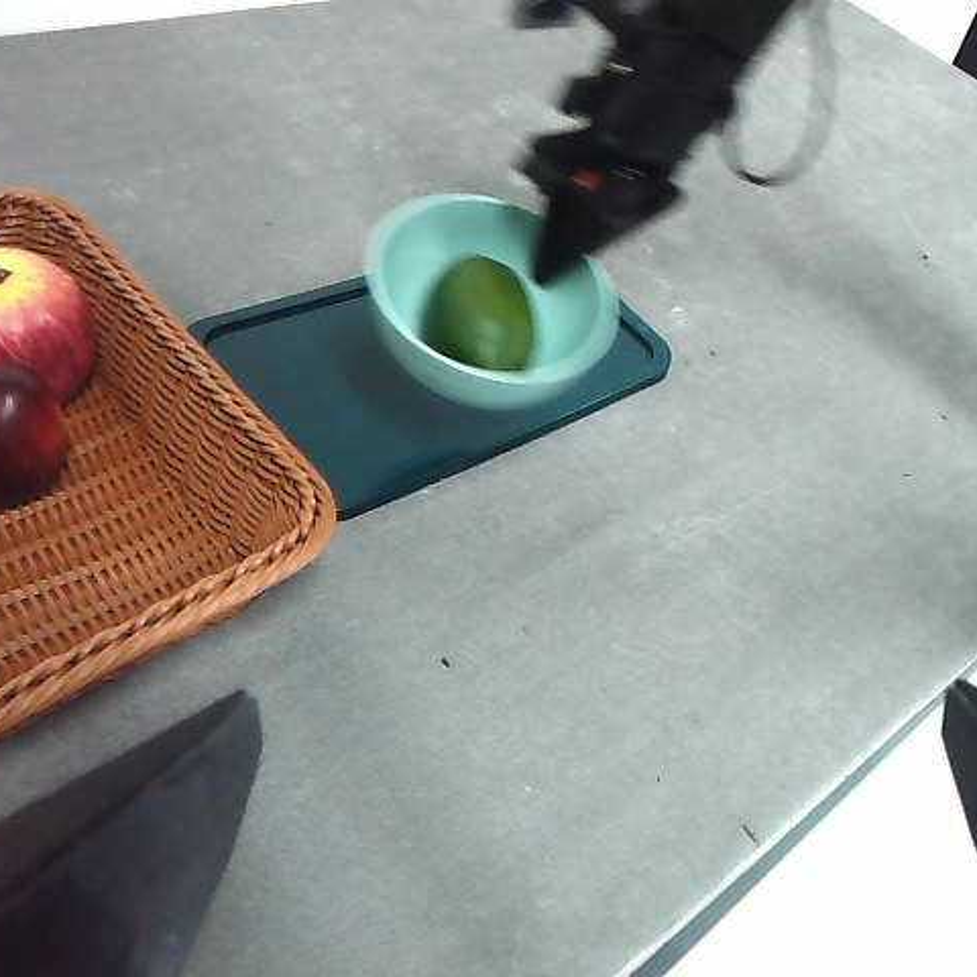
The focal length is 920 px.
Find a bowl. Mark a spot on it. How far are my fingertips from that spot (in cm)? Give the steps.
Where the fingertips would meet: at (612, 711), depth ≈ 12.3 cm
Bowl: at (424, 235), depth ≈ 51.7 cm
Ahead = object depth − fingertip depth = 51.7 − 12.3 = 39.4 cm
Right of the fingertips ≈ -10.2 cm
Down from the fingertips ≈ -17.2 cm
Straight-line distance = √(ahead² + right² + down²) = √(39.4² + (-10.2)² + (-17.2)²) = 44.2 cm
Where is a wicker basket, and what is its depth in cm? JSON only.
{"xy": [186, 507], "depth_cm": 45.0}
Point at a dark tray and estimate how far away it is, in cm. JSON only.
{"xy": [308, 355], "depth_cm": 54.1}
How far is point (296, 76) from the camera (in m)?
0.746
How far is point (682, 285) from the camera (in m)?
0.669
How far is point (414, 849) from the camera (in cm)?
37.6
